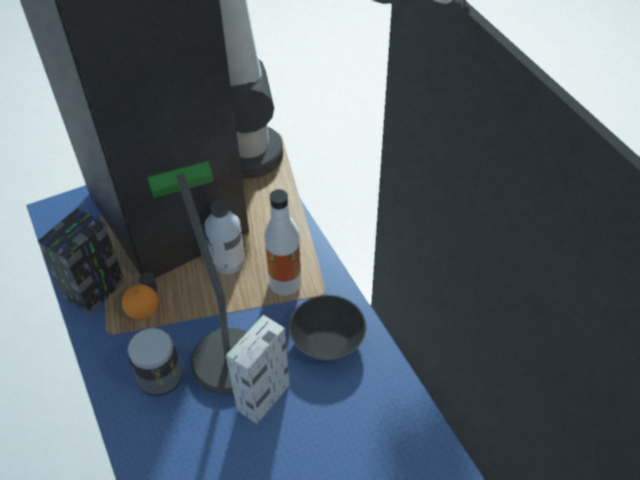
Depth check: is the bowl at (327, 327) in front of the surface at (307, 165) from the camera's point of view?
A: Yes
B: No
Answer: A: Yes
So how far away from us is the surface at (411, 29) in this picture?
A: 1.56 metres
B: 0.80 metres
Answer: A: 1.56 metres
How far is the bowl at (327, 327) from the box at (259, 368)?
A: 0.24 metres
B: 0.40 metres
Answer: A: 0.24 metres
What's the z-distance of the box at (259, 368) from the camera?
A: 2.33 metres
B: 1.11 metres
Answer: B: 1.11 metres
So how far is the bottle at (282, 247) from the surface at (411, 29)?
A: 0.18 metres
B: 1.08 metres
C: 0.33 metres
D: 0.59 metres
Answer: D: 0.59 metres
